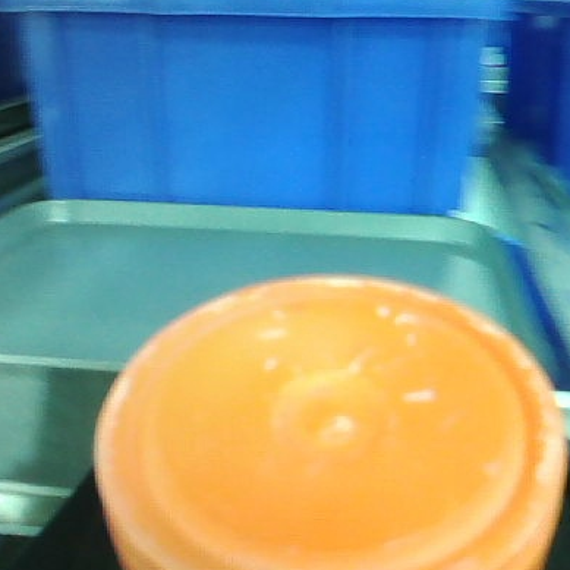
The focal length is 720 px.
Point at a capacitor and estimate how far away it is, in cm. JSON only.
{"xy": [333, 441], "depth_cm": 7.7}
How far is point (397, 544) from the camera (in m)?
0.068
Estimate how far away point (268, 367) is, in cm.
8.7
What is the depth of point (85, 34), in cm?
49.5
